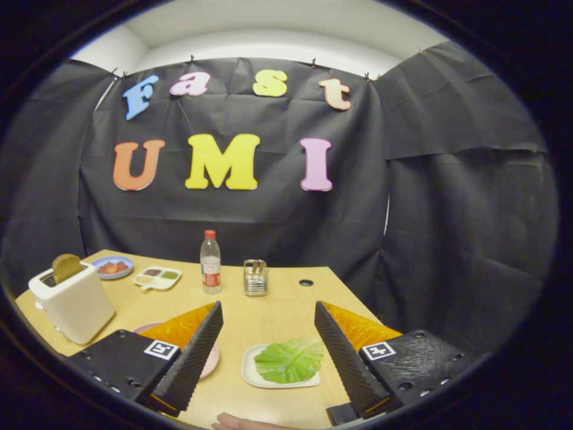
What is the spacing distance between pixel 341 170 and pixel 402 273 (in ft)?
2.216

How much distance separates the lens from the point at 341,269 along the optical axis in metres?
0.975

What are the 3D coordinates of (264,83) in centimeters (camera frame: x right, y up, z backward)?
(-10.9, 85.3, -83.2)

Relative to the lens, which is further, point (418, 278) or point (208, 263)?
point (418, 278)

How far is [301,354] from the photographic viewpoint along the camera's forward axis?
283 mm

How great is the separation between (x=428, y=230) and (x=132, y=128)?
1626 millimetres

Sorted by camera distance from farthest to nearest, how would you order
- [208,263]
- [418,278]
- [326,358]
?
[418,278] > [208,263] > [326,358]

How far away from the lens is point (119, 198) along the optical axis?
0.730m

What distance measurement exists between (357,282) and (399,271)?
267mm

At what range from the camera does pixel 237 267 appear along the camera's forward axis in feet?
2.667

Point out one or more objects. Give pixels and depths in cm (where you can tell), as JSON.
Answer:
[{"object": "brown bread slice", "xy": [67, 266]}, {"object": "white divided dish", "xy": [157, 278], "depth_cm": 53.4}, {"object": "white toaster", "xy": [73, 301]}, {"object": "small white tray", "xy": [249, 371]}, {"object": "water bottle", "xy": [211, 263]}, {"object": "green lettuce leaf", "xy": [289, 360], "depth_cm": 26.3}]

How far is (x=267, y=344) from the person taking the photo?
0.328 metres

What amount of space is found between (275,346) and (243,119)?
104.6 centimetres

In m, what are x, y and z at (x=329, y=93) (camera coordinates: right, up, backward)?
(0.262, 0.807, -0.874)

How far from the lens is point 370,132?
2.973ft

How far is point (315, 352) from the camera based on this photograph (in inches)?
11.55

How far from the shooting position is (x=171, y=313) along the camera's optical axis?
380mm

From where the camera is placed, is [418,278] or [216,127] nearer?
[418,278]
